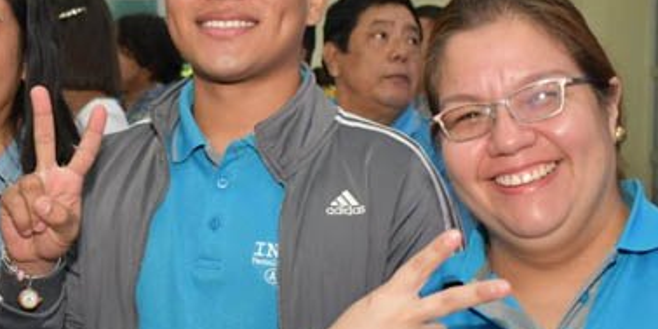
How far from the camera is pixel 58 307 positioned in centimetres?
170

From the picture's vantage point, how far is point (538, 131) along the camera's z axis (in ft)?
4.99

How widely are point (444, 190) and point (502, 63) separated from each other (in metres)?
0.27

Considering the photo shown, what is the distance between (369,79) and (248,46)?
1992mm

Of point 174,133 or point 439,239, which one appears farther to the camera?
point 174,133

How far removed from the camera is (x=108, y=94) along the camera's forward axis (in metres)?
3.18

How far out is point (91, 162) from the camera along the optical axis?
1699 millimetres

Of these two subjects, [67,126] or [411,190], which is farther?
[67,126]

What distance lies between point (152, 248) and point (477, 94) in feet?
1.68

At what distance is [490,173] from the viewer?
60.4 inches

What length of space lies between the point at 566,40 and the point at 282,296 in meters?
0.49

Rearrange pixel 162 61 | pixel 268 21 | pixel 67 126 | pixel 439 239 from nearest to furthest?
pixel 439 239 → pixel 268 21 → pixel 67 126 → pixel 162 61

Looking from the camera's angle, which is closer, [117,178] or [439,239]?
[439,239]

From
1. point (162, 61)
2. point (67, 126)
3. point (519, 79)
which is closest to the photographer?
point (519, 79)

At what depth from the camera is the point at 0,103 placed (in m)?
2.11

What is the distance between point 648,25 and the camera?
1076 centimetres

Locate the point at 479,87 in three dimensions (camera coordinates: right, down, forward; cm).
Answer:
(19, -10, 154)

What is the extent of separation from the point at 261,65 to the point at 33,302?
48 centimetres

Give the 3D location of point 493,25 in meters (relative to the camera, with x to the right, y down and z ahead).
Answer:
(0.21, -0.18, 1.56)

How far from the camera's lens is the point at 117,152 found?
72.5 inches

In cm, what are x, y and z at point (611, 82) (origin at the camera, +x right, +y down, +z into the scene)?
(36, -11, 161)

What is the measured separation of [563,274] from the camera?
61.8 inches

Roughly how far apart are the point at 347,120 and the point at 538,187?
1.29 ft
